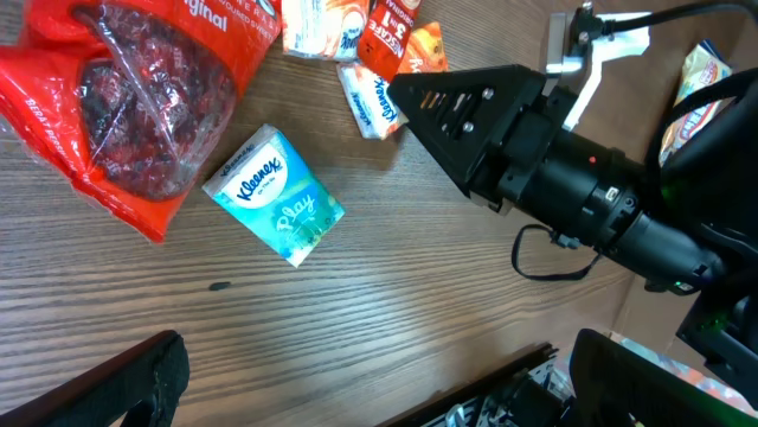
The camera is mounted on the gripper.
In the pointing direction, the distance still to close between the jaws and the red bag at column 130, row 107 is 79 mm.
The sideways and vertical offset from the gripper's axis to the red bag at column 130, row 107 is 95 mm left and 45 mm up.
